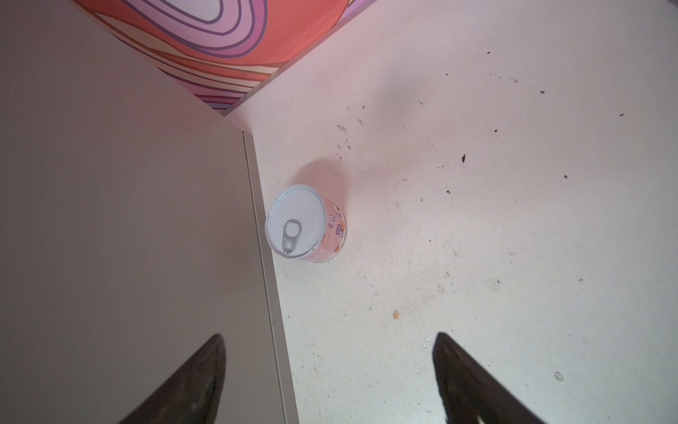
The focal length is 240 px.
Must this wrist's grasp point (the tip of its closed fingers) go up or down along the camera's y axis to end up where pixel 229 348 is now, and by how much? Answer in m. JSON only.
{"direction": "down", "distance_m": 0.073}

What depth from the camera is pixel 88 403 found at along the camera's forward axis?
135mm

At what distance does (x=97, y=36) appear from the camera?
0.715 feet

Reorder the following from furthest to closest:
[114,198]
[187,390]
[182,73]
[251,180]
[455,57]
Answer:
1. [182,73]
2. [251,180]
3. [455,57]
4. [114,198]
5. [187,390]

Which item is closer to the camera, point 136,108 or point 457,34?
point 136,108

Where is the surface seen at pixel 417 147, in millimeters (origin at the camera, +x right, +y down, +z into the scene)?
(106, -68, 274)

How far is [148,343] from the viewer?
0.172 meters

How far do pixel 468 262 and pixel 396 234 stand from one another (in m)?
0.072

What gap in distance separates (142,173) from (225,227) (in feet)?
0.312

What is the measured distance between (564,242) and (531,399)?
0.122 metres

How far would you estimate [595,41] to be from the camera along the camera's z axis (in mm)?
222

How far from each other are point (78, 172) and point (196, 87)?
0.326m

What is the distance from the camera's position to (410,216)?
261 millimetres

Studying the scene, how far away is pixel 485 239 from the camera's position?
8.90 inches

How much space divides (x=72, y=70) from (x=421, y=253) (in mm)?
340

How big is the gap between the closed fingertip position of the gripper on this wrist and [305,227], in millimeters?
157

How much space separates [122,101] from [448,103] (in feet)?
1.083

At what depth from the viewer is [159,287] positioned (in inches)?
7.54

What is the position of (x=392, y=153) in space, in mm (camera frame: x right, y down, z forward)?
(81, -65, 286)

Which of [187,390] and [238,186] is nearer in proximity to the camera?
[187,390]

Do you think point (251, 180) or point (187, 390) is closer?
point (187, 390)

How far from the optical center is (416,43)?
30.4cm

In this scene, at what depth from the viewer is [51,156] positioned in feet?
0.518

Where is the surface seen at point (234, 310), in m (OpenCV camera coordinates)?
(-0.095, 0.097, 0.249)

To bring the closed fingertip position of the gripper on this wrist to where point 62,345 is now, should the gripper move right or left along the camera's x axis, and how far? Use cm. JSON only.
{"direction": "left", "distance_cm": 14.7}

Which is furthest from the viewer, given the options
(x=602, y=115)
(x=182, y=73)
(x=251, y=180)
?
(x=182, y=73)

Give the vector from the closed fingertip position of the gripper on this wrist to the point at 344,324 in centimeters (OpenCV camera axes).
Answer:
(2.2, 6.9, 17.2)
